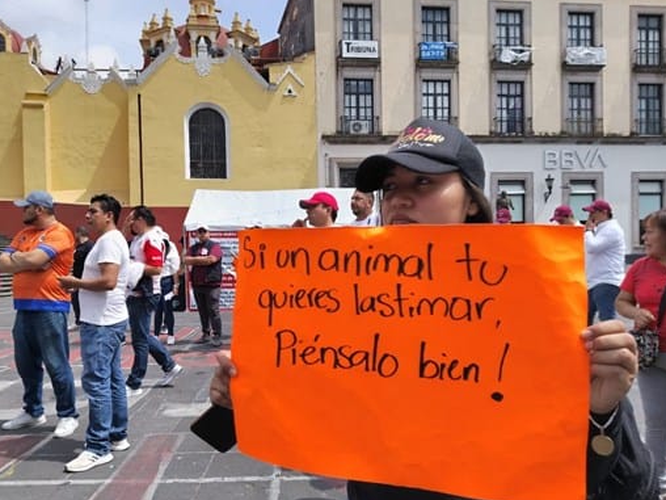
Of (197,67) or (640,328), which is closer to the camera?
(640,328)

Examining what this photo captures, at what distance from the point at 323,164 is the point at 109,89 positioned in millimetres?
10404

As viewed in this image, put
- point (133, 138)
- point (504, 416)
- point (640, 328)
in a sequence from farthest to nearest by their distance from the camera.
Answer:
point (133, 138)
point (640, 328)
point (504, 416)

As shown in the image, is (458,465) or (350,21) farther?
(350,21)

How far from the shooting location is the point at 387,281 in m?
1.44

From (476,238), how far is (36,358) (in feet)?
15.0

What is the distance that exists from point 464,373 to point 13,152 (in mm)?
29920

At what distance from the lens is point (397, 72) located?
28.9 meters

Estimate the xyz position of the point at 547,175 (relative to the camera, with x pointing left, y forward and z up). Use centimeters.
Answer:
(-1022, 2937, 356)

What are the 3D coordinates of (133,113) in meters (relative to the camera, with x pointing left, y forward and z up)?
(9.03, 27.03, 6.16)

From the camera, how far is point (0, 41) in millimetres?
45285

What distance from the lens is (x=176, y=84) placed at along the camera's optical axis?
27.4 meters

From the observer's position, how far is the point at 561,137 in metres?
29.6

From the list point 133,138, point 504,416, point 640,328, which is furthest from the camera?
point 133,138

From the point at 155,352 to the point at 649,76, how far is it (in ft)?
104

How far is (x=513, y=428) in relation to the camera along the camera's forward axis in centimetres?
131

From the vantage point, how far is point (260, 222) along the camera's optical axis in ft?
50.0

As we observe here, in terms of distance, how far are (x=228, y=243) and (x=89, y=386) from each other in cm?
1031

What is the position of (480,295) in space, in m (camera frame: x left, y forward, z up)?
(-0.33, 1.36, -0.10)

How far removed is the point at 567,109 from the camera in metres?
30.2

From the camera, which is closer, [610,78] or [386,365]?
[386,365]

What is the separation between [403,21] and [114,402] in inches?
1085

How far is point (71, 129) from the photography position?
2720 centimetres
